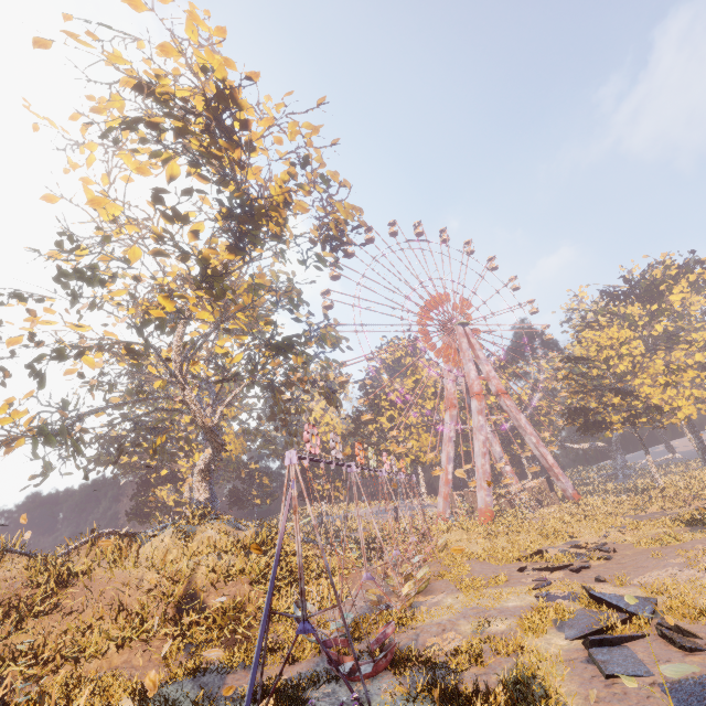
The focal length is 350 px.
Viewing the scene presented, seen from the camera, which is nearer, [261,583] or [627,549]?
[261,583]

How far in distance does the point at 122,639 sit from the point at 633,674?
1686 cm

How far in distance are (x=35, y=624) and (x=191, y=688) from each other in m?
9.60

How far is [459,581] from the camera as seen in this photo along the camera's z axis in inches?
722

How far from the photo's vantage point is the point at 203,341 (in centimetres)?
2366

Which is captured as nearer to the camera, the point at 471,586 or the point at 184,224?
the point at 471,586

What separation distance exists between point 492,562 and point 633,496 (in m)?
27.4

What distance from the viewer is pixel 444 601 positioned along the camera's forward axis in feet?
52.5

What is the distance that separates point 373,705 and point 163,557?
14488 mm

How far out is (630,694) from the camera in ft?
23.7

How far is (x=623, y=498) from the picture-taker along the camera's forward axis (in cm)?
3856

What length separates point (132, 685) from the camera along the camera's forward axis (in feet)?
34.8

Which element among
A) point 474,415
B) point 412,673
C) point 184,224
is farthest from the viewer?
point 474,415

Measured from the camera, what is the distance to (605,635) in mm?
9461

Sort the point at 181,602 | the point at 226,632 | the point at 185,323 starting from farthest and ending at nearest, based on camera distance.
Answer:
the point at 185,323 > the point at 181,602 > the point at 226,632

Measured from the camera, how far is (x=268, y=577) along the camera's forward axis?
17.2 metres

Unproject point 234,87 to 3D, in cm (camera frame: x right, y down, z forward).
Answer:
(-494, -1106, 1472)

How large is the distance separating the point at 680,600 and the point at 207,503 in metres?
27.5

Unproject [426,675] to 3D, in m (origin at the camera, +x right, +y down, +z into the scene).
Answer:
(1.95, 8.59, 9.40)

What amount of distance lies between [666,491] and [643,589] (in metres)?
32.5

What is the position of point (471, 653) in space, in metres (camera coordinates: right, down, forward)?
(3.41, 8.64, 10.14)

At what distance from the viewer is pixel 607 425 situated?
127 ft

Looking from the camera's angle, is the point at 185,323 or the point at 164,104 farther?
the point at 185,323
